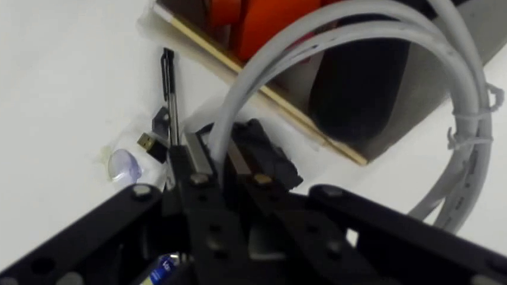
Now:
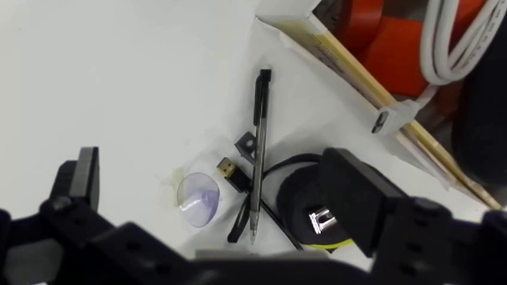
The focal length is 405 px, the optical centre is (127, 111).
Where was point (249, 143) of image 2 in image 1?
[166, 117]
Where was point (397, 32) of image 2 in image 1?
[270, 2]
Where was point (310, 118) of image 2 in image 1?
[220, 88]
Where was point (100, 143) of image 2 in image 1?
[30, 131]
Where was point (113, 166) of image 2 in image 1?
[46, 150]
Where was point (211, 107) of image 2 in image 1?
[125, 88]
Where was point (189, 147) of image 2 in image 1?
[111, 126]
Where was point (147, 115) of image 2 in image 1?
[67, 101]
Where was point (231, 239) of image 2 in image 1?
hidden
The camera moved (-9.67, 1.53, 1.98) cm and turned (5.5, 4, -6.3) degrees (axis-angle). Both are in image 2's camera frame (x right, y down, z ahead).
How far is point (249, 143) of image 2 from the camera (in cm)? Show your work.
Match in image 1: (166, 117)
Lens distortion: small
Corrected for the turn = (166, 117) rotated by (-5.5, -4, 6.3) degrees = (135, 159)
Disparity in x = 135 - 249 = -114 px
Pixels from centre = 135 - 127 = 8 px
Depth = (focal length * move right - pixels from centre * move ahead) / disparity = (405 * (-9.67) - 8 * 1.98) / (-114) = (-3916.35 - 15.84) / (-114) = -3932.19 / (-114) = 34.5 cm
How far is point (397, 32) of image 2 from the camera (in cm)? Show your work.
Match in image 1: (270, 2)
Lens distortion: small
Corrected for the turn = (270, 2) rotated by (-5.5, -4, 6.3) degrees = (245, 59)
Disparity in x = 245 - 397 = -152 px
Pixels from centre = 245 - 127 = 118 px
Depth = (focal length * move right - pixels from centre * move ahead) / disparity = (405 * (-9.67) - 118 * 1.98) / (-152) = (-3916.35 - 233.64) / (-152) = -4149.99 / (-152) = 27.3 cm
